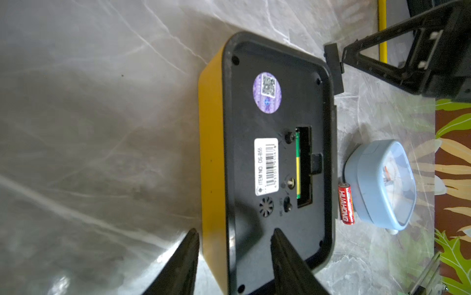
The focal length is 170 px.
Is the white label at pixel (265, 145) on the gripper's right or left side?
Right, as far as I can tell.
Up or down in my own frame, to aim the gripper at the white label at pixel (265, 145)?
You'd move up.
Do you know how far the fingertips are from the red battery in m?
It measures 0.18 m.
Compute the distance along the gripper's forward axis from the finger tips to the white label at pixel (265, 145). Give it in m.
0.03 m along the approach axis.
